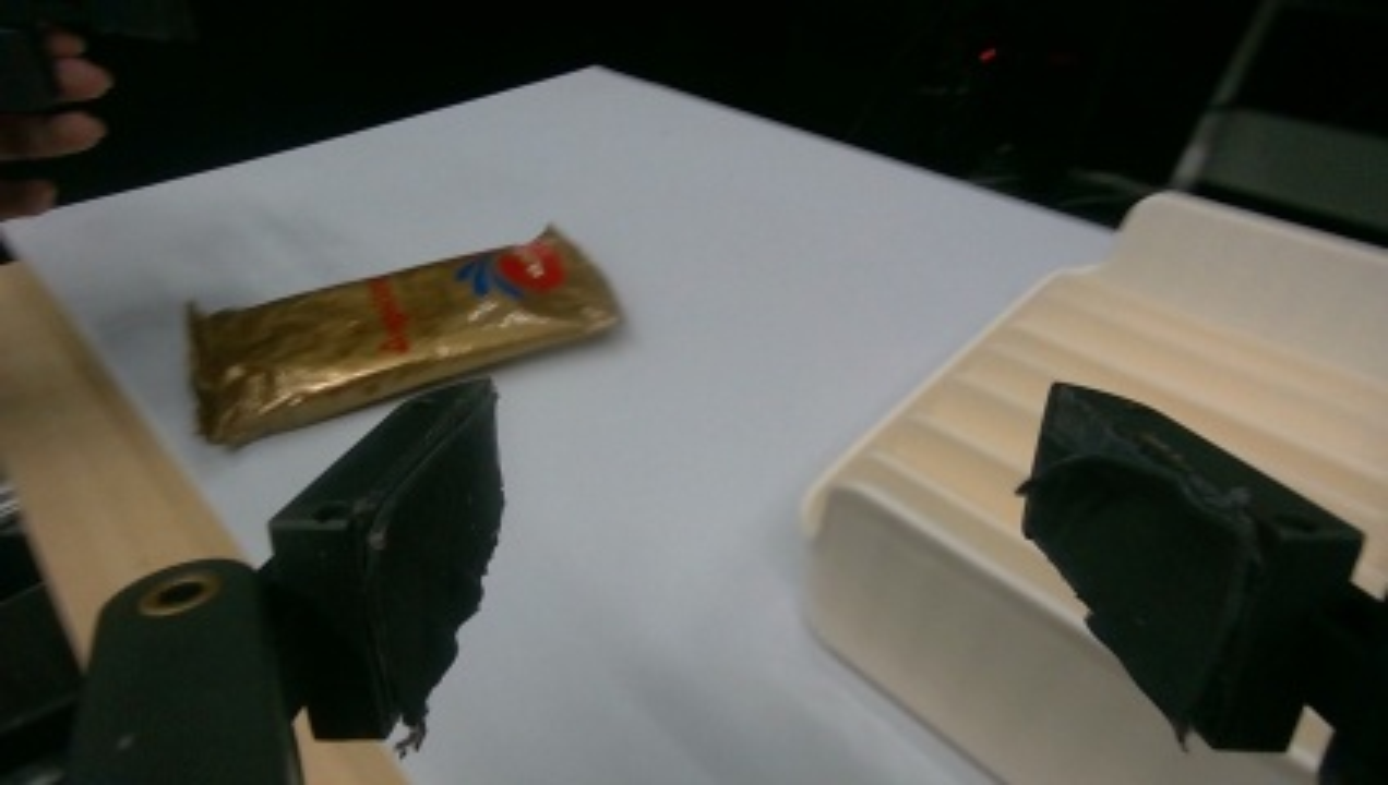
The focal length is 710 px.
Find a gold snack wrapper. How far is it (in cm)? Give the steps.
Pixel: (306, 354)
Edges: (195, 379), (610, 288)
Apparent size = sqrt((610 - 195)**2 + (379 - 288)**2) = 425 px
Actual size ~ 19.3 cm
Distance = focal length * actual size / apparent size = 710 * 19.3 / 425 = 32.2 cm
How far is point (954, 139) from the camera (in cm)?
187.4
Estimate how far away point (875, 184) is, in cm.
52.2
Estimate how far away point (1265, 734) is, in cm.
6.6
